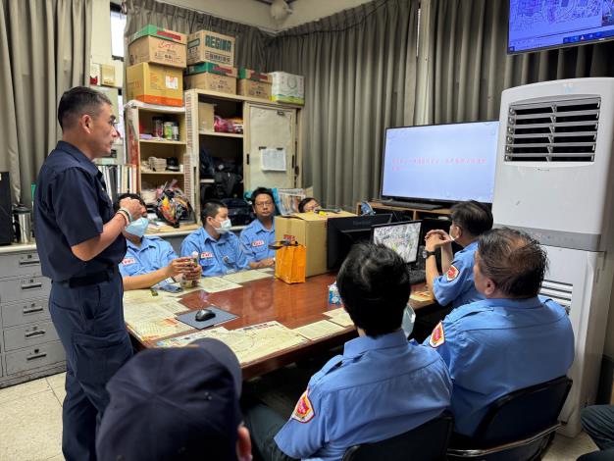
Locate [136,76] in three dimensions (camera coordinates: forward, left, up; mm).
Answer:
(3607, 1457, 1314)

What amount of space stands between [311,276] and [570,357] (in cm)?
144

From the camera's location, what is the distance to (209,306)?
1883 mm

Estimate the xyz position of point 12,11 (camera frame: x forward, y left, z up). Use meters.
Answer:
(2.99, 2.09, 1.55)

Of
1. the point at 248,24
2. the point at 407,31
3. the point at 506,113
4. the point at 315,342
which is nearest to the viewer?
the point at 315,342

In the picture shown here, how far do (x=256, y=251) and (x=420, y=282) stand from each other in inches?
54.7

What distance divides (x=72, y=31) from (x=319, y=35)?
2.23 meters

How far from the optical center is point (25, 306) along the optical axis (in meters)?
2.71

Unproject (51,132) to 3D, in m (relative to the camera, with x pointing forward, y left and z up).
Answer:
(3.25, 1.97, 0.75)

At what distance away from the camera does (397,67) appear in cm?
367

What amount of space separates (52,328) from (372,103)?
10.3 feet

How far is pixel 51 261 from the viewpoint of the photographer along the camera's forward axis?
1508 millimetres

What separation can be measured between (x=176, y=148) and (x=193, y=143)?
379mm

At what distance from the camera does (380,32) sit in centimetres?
374

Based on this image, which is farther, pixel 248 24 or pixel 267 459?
pixel 248 24

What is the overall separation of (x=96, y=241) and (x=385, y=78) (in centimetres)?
305

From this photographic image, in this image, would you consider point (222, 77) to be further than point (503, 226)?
Yes

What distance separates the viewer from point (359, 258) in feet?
3.53

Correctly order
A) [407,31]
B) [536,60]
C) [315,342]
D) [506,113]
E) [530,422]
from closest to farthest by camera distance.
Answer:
[530,422]
[315,342]
[506,113]
[536,60]
[407,31]

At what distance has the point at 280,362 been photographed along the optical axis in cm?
143

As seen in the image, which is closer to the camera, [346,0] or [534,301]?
[534,301]

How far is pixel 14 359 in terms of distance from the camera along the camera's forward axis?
2.68m

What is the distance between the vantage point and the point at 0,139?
3.03 meters
